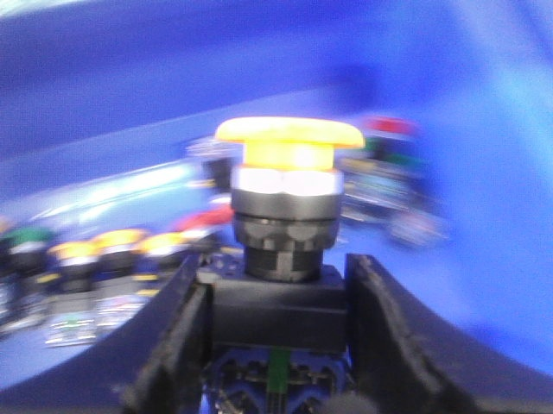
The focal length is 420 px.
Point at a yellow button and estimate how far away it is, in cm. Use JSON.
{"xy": [282, 142], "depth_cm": 10.5}
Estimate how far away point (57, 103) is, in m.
0.354
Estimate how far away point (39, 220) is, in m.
0.384
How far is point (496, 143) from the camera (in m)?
0.252
